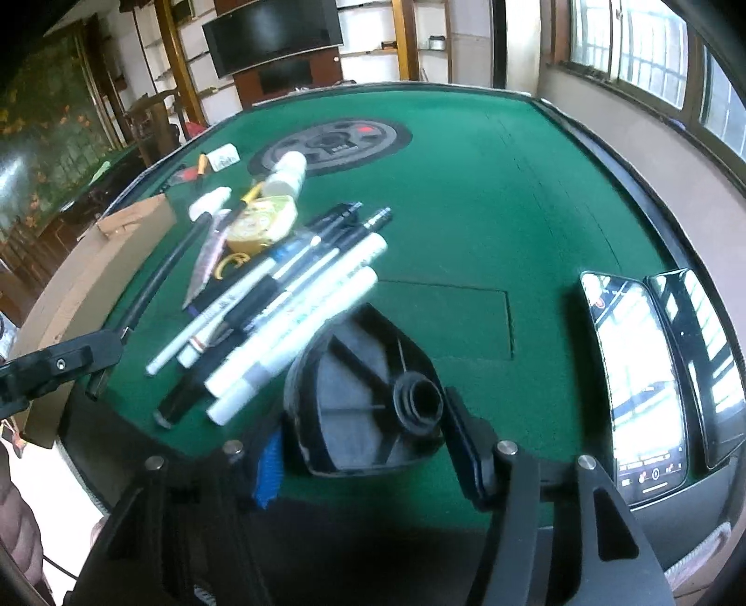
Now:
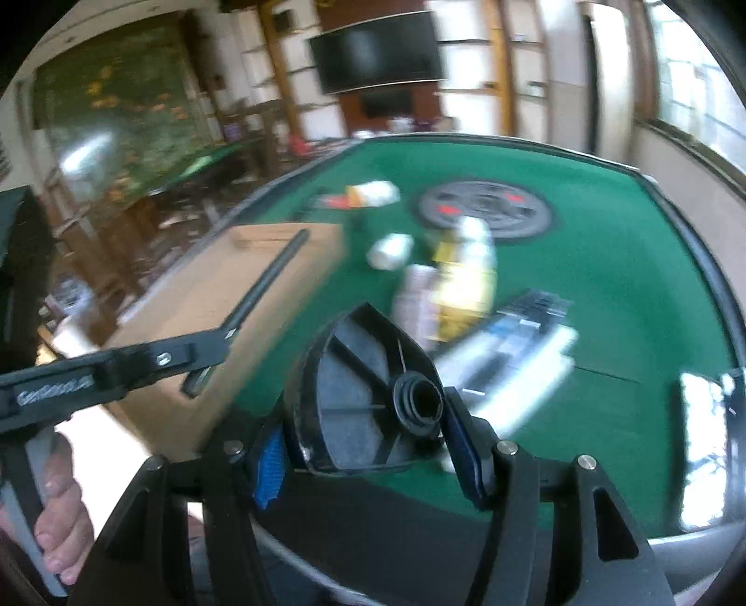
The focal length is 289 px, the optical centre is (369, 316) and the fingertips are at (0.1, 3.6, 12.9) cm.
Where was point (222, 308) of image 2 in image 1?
[81, 300]
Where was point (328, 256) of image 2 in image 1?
[151, 227]
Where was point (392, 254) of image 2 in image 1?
[207, 207]
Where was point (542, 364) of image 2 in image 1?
[333, 281]
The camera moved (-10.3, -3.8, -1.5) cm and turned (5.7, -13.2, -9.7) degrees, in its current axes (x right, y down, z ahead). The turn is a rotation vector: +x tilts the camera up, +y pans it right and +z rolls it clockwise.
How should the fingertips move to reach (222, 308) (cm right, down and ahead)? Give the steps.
Match in image 1: (81, 300)
Lens distortion: too large to triangulate
Estimated depth ~ 30.1 cm
Right of the camera ~ -16.9 cm
Down from the camera ~ -0.9 cm
Offset = (right, down, depth) - fingertips = (-16.9, -0.9, 30.1) - (0.1, 3.6, 12.9) = (-17.0, -4.5, 17.2) cm
Between the fingers? no
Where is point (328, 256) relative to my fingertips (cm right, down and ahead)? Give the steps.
Match in image 1: (151, 227)
Lens distortion: too large to triangulate
Estimated depth ~ 30.2 cm
Right of the camera = (x - centre x) * depth / focal length = (328 - 369) * 30.2 / 289 = -4.3 cm
Down from the camera = (y - centre y) * depth / focal length = (256 - 316) * 30.2 / 289 = -6.3 cm
Offset = (right, down, depth) - fingertips = (-4.3, -6.3, 30.2) - (0.1, 3.6, 12.9) = (-4.4, -9.9, 17.3) cm
Between the fingers? no
